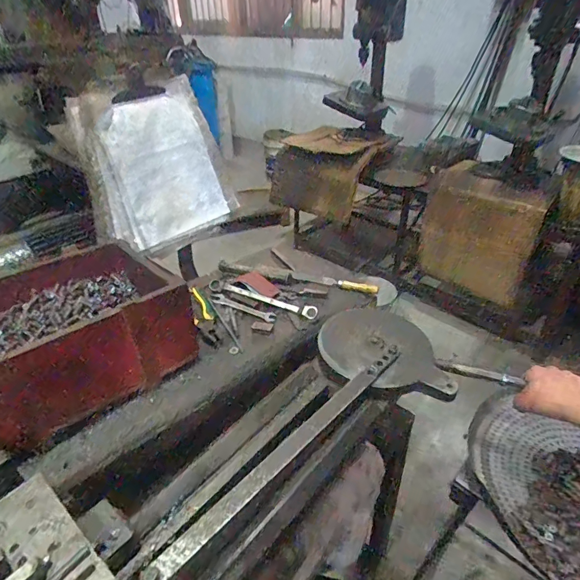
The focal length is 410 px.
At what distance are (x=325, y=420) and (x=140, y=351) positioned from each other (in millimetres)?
340

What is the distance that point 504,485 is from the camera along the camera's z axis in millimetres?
673

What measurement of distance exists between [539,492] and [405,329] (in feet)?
1.084

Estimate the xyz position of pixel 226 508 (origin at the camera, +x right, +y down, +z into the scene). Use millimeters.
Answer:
(-71, 247, 464)

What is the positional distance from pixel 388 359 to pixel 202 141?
666 millimetres

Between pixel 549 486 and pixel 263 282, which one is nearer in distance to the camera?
pixel 549 486

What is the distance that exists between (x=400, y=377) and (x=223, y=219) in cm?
56.9

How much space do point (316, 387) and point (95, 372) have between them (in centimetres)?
36.1

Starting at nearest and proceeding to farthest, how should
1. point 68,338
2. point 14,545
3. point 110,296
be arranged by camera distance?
point 14,545 → point 68,338 → point 110,296

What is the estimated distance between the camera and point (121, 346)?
0.697 m

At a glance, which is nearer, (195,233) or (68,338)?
(68,338)

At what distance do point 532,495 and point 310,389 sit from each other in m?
0.395

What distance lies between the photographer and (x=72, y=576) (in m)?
0.364

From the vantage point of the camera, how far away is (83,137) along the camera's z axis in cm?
78.7

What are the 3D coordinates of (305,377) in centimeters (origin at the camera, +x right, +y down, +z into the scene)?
(2.5, 14.4, 67.6)

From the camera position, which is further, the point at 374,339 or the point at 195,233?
the point at 195,233

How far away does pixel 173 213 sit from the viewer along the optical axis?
93.6 cm

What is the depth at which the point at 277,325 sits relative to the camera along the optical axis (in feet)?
2.646

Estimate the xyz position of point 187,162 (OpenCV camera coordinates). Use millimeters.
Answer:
(-241, -300, 961)

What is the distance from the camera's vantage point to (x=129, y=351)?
0.700 meters

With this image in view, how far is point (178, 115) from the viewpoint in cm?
92.5

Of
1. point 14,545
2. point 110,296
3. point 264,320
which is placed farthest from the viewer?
point 264,320

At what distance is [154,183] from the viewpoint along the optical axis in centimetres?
92.1
